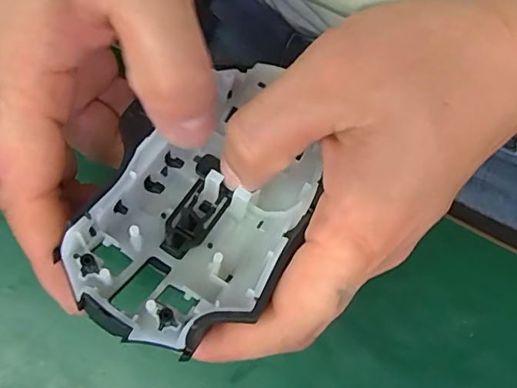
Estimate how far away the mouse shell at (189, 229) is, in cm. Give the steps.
Edges: (268, 64), (131, 342)
Actual size ≈ 11.7 cm
Size in the image = √((268 - 131)² + (342 - 64)²) = 310 px
Focal length ≈ 510 px
Depth = focal length × actual size / size in the image = 510 × 11.7 / 310 = 19.2 cm
